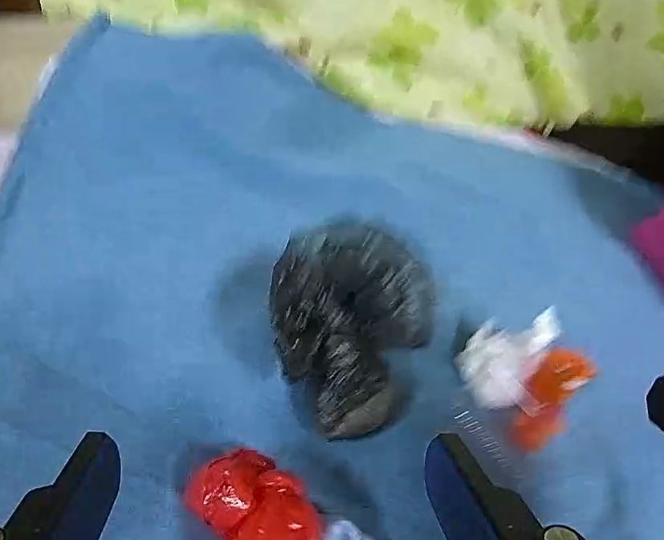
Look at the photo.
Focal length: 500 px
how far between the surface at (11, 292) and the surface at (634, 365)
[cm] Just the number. 52.6
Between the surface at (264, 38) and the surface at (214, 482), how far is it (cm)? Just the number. 46.8
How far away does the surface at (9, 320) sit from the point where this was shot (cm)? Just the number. 29.2
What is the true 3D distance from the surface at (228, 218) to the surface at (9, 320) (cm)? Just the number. 19.5
